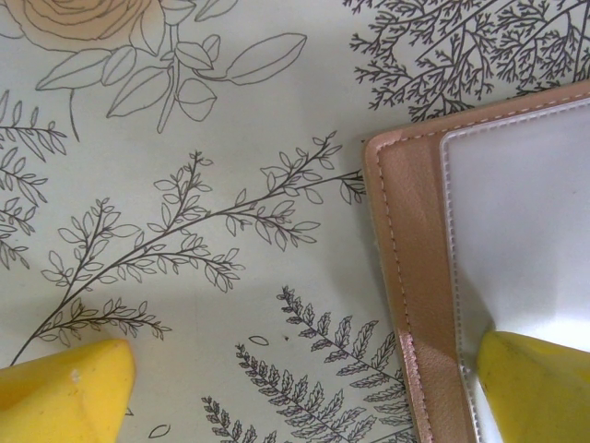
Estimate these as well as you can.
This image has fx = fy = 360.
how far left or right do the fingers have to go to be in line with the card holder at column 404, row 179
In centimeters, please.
2.3 cm right, roughly.

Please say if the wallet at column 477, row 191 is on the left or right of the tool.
My answer: right.

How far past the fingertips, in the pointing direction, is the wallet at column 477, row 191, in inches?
It's 0.5 in.

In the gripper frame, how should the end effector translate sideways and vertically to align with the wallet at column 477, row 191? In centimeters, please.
You'd move 4.2 cm right and 4.0 cm up.

